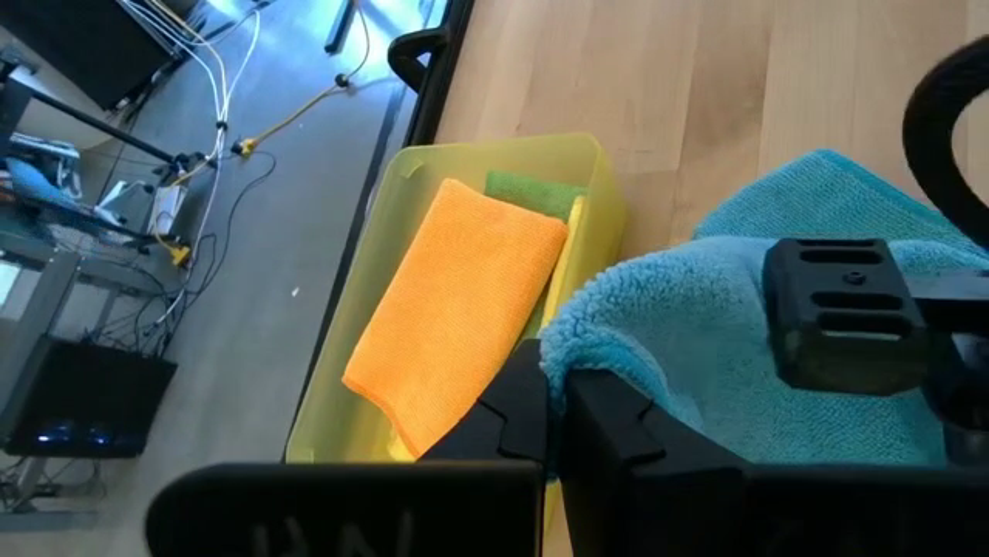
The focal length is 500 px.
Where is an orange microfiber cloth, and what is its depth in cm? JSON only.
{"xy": [472, 276], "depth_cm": 30.3}
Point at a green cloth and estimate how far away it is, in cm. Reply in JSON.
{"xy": [547, 198], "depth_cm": 32.2}
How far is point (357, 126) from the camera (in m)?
2.29
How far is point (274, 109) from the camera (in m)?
2.84
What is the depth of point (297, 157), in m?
2.51
